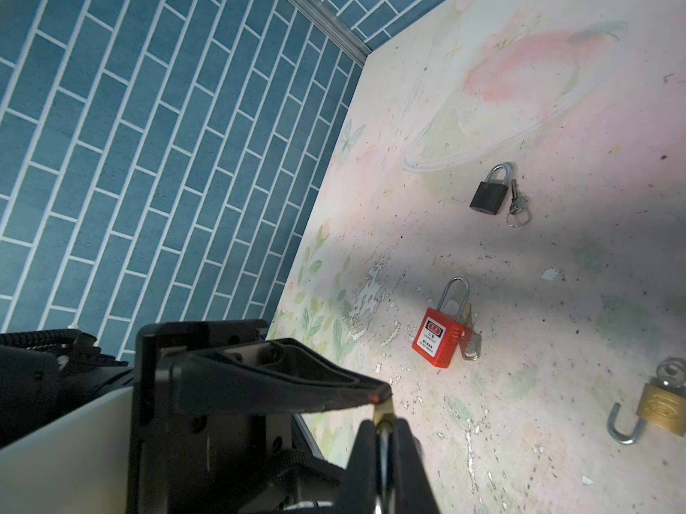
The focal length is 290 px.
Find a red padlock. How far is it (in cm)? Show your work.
Pixel: (440, 334)
Edges: (423, 356), (467, 298)
Size in the image = √((467 - 423)² + (356 - 298)²) = 73 px
True size ≈ 7.2 cm
Distance = focal length · true size / size in the image = 290 · 7.2 / 73 = 28.6 cm
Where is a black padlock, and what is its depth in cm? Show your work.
Pixel: (491, 191)
Edges: (482, 212), (504, 162)
Size in the image = √((504 - 482)² + (212 - 162)²) = 55 px
True size ≈ 5.8 cm
Distance = focal length · true size / size in the image = 290 · 5.8 / 55 = 30.6 cm
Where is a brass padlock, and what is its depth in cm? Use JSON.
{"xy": [666, 409], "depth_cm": 16.7}
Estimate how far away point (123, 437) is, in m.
0.113
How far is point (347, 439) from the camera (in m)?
0.377
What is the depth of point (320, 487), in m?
0.138
